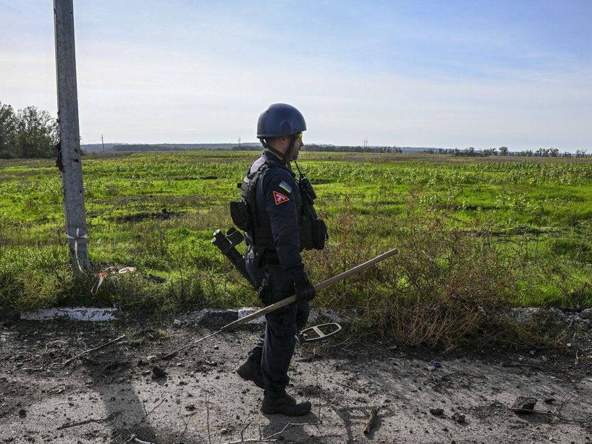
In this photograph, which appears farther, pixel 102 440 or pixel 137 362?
pixel 137 362

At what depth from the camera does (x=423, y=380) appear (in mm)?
4274

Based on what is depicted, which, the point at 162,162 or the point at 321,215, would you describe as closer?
the point at 321,215

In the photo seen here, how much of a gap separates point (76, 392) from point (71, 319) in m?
1.68

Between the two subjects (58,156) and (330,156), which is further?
(330,156)

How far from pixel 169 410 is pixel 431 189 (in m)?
20.4

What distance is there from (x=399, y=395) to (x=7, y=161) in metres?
73.1

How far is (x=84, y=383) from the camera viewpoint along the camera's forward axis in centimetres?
419

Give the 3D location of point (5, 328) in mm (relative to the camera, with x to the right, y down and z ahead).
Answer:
(-3204, 1178, 5301)

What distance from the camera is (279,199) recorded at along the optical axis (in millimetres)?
3479

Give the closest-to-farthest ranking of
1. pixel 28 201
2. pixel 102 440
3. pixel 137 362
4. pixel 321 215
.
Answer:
pixel 102 440 < pixel 137 362 < pixel 321 215 < pixel 28 201

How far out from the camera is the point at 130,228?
11.8 meters

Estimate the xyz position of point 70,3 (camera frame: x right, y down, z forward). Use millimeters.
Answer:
(-2766, -2672, 5893)

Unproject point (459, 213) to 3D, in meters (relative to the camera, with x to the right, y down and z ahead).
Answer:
(4.83, -0.25, 14.50)

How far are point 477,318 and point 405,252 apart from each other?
1.06 metres

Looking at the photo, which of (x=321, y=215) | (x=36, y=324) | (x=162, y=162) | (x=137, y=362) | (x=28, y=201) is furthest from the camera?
(x=162, y=162)

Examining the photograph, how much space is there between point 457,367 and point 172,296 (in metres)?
3.33

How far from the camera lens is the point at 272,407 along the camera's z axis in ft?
12.1

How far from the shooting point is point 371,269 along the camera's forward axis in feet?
18.6

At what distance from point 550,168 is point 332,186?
24340 millimetres

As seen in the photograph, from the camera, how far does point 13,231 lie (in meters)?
10.7

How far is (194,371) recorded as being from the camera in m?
4.42

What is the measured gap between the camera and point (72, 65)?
594cm
